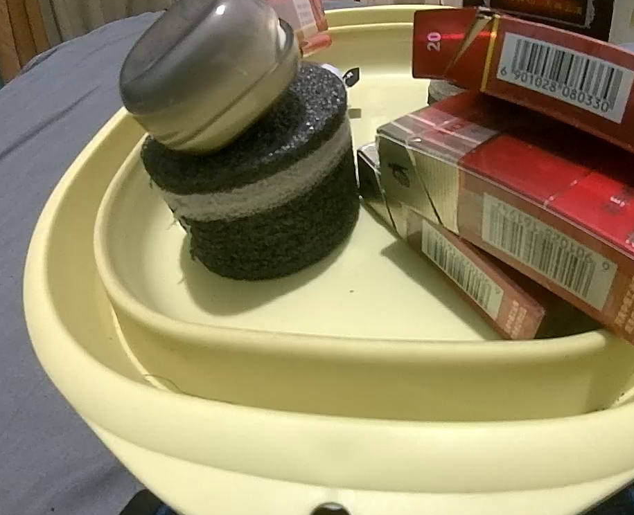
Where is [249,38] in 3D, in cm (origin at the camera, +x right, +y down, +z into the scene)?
(-1.6, -4.5, 7.9)

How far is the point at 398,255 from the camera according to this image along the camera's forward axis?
126 mm

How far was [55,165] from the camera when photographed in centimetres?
22.7

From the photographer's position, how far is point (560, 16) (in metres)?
0.12

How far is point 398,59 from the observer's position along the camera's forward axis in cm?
22.1

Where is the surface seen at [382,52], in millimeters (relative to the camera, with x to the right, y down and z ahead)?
(32, -119, 222)

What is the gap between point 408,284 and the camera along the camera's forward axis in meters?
0.12

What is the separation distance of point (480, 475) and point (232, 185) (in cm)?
8.0

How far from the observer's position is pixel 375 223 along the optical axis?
13.6 cm

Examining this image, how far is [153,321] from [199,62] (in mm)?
54

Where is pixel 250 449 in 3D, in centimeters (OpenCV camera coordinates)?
(-1.1, 2.7, 5.7)

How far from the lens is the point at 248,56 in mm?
79

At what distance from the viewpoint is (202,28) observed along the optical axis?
76 mm

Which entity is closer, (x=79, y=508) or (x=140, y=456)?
(x=140, y=456)

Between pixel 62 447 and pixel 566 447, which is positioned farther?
pixel 62 447

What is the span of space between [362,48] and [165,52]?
172 mm

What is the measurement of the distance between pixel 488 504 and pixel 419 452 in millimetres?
13

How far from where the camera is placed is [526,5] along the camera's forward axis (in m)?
0.12

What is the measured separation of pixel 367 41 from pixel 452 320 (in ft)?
0.59

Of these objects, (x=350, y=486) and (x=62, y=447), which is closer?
(x=350, y=486)
